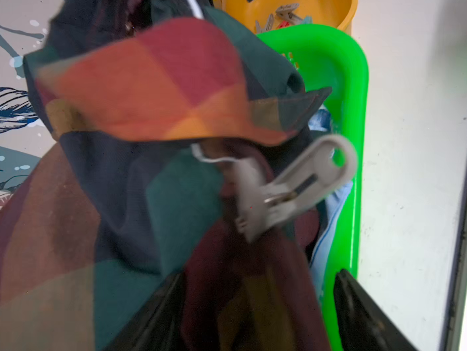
Prompt: From the tips of the fingers, how far forward along the approach axis is the green basket at (326, 55)?
Response: Approximately 152 mm.

Prompt: Shift needed to aim at the green basket at (326, 55), excluding any forward motion?
Response: Roughly 65 mm to the right and 72 mm up.

